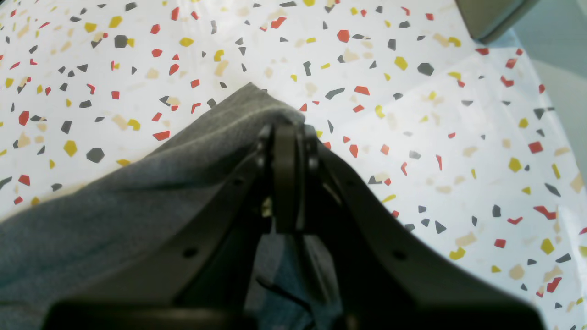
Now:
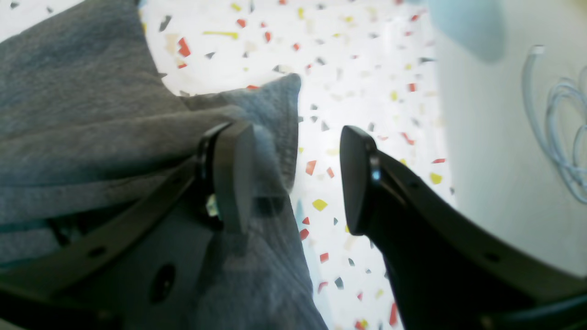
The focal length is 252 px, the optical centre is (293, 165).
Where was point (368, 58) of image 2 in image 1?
[470, 130]
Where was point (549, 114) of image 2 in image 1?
out of view
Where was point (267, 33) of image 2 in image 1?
[353, 145]
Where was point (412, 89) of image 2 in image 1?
[536, 147]
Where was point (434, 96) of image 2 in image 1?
[570, 145]
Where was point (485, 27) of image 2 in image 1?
out of view
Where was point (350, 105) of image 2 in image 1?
[463, 193]
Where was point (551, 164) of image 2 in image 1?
out of view
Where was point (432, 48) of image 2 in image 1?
[550, 84]
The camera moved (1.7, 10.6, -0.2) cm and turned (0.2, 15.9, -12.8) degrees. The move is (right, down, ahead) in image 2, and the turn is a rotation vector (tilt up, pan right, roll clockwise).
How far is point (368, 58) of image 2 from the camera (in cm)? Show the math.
Match in image 1: (470, 130)
Lens distortion: small
Without the rotation = (470, 130) rotated by (-0.2, -15.9, 12.8) degrees = (384, 163)
Shift in y = 163 − 58 = 105 px
Pixels from centre = 163 − 165 = -2 px
Depth = (focal length × move down − pixels from centre × move ahead) ÷ shift = (252 × 10.6 − (-2) × (-0.2)) ÷ 105 = (2671.2 − 0.4) ÷ 105 = 2670.8 ÷ 105 = 25.4 cm
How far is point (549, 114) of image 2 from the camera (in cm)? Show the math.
Match in image 1: out of view, so can't triangulate
Depth by eye ≈ 34.5 cm
